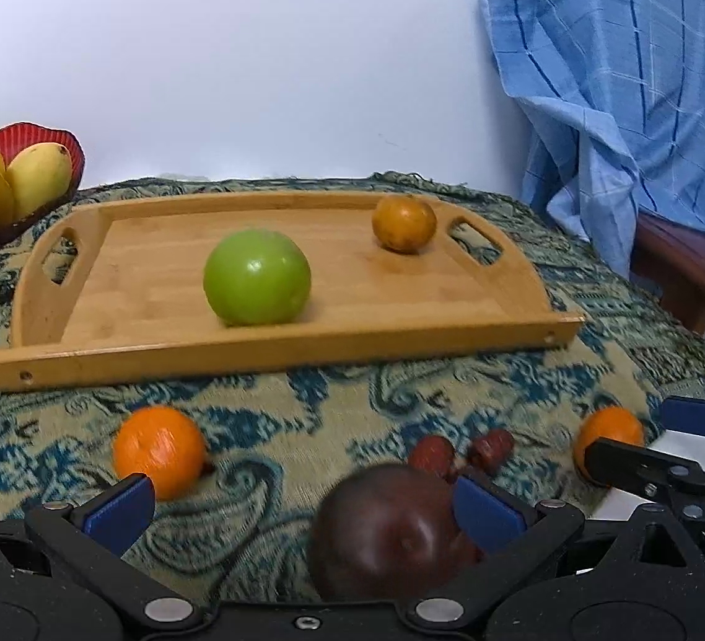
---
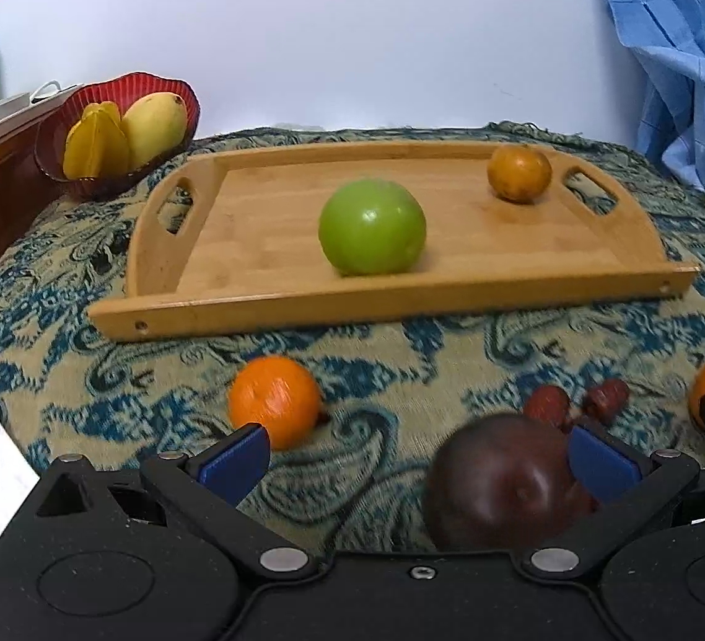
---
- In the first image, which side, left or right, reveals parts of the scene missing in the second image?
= right
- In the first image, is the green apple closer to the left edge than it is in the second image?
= yes
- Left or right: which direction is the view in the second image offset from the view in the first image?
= left
